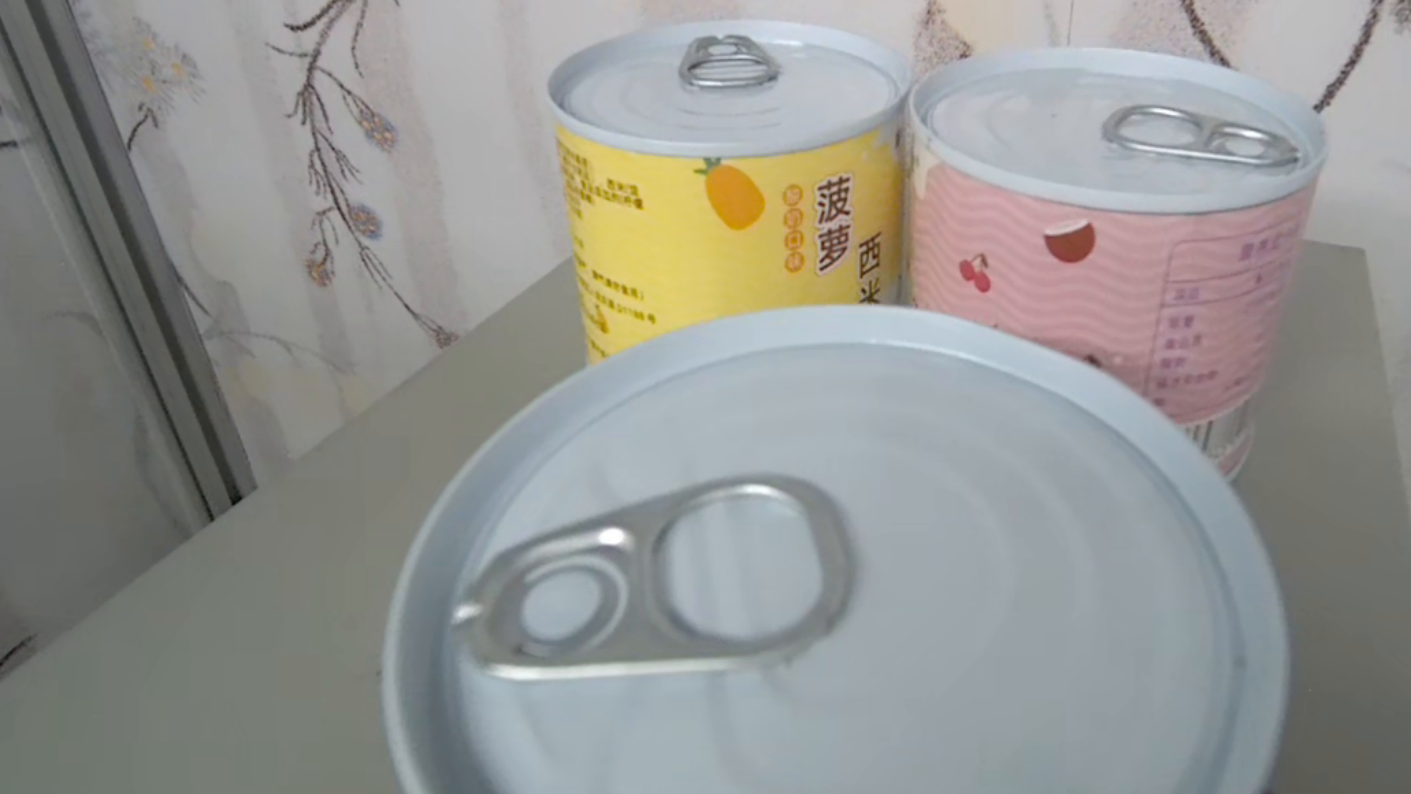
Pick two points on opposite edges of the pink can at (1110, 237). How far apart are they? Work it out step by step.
Real size: about 6.6 cm
Edge pixels: (908, 180), (1286, 288)
Size in pixels = sqrt((1286 - 908)^2 + (288 - 180)^2) = 393 px
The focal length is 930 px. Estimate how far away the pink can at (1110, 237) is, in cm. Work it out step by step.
Distance = focal length * real size / size in pixels = 930 * 6.6 / 393 = 15.6 cm
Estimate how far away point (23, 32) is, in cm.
54.4
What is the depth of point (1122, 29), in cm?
35.4
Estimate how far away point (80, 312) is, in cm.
61.9
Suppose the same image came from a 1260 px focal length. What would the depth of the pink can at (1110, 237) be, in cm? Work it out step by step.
Distance = focal length * real size / size in pixels = 1260 * 6.6 / 393 = 21.2 cm
